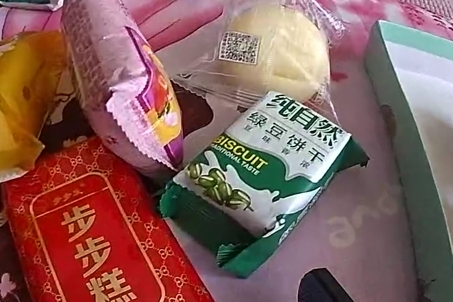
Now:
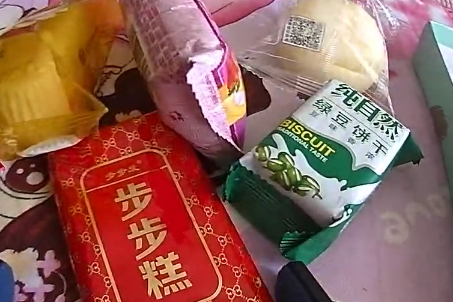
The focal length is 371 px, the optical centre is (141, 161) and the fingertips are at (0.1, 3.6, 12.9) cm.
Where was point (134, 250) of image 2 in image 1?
[82, 268]
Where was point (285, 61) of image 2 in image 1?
[223, 77]
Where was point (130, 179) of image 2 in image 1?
[75, 202]
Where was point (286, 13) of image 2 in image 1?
[224, 29]
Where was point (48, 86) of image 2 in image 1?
out of view
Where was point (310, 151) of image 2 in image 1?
[241, 165]
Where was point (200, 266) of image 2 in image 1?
[144, 279]
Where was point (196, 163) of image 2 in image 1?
[137, 182]
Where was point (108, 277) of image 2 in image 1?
[59, 295]
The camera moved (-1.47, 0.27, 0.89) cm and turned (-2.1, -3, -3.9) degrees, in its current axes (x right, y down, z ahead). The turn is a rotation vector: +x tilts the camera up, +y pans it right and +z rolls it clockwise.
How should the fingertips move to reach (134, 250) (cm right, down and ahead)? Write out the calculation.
Match in image 1: (82, 268)
Lens distortion: too large to triangulate
Depth by eye ≈ 11.6 cm
Right of the camera = (x − centre x) × depth ÷ focal length = (134 − 141) × 11.6 ÷ 371 = -0.2 cm
Down from the camera = (y − centre y) × depth ÷ focal length = (250 − 161) × 11.6 ÷ 371 = 2.8 cm
Offset = (right, down, depth) − fingertips = (-0.2, 2.8, 11.6) − (0.1, 3.6, 12.9) = (-0.3, -0.8, -1.3) cm
Between the fingers? maybe
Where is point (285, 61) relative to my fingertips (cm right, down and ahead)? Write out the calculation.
Match in image 1: (223, 77)
Lens distortion: too large to triangulate
Depth by eye ≈ 15.7 cm
Right of the camera ≈ 6.6 cm
Down from the camera ≈ -4.6 cm
Offset = (right, down, depth) − fingertips = (6.6, -4.6, 15.7) − (0.1, 3.6, 12.9) = (6.5, -8.2, 2.8) cm
Between the fingers? no
